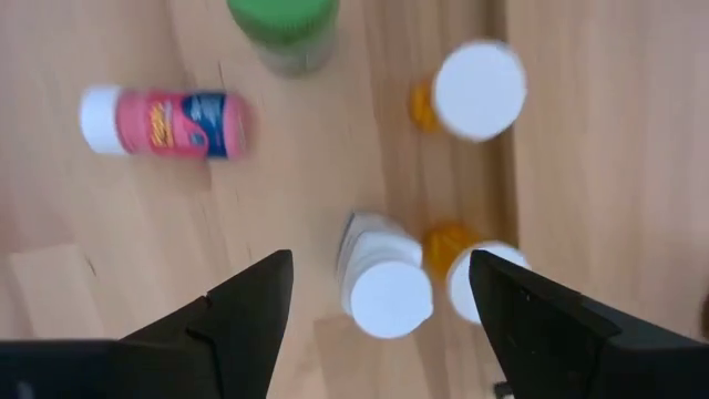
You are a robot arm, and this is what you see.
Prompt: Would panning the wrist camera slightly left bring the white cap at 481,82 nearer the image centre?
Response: no

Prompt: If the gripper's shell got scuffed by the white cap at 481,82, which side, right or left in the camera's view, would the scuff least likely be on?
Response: left

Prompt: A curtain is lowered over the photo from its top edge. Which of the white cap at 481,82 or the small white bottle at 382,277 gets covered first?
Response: the white cap

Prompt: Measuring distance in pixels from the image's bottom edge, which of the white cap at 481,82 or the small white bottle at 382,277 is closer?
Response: the small white bottle

